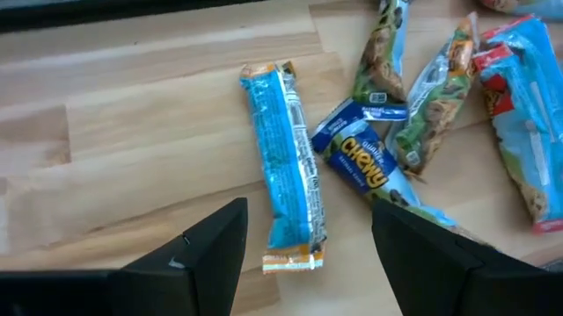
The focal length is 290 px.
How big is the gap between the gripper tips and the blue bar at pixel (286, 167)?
6 centimeters
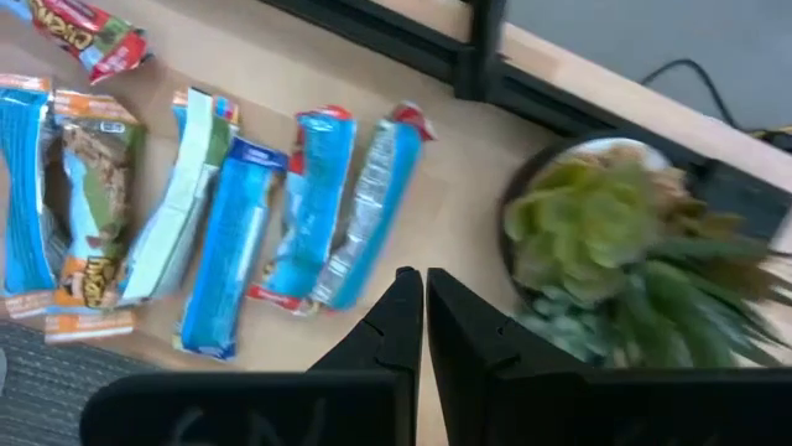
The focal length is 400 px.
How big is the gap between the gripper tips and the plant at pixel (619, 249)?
11 centimeters
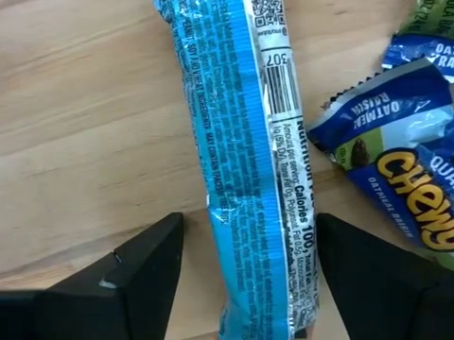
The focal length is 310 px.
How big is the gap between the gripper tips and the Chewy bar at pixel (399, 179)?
5 centimeters
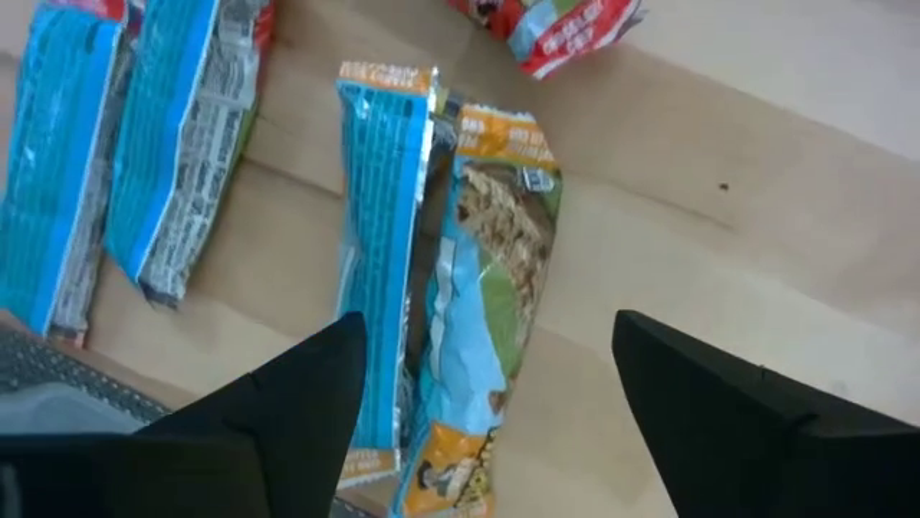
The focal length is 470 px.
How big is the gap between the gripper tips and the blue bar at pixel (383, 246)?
4 centimeters
